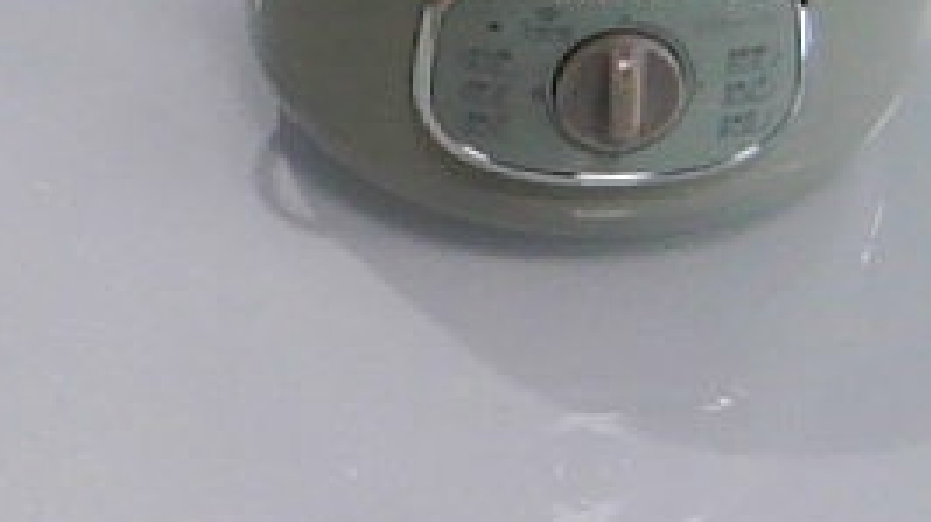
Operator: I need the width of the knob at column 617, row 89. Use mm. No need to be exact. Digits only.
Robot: 40
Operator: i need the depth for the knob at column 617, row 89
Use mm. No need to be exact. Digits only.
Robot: 522
